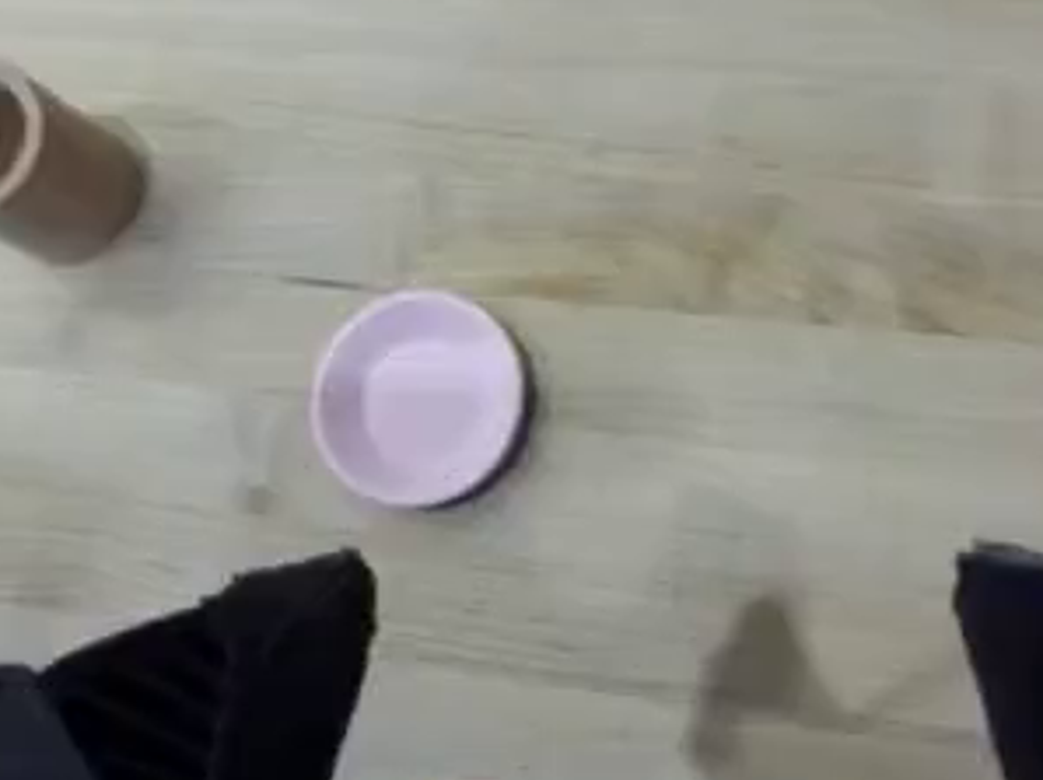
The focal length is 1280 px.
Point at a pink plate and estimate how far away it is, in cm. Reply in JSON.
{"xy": [418, 372], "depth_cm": 46.6}
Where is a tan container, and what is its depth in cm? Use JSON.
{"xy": [29, 173], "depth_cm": 45.0}
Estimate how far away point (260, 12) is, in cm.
50.6
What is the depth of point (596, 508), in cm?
45.1
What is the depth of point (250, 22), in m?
0.51
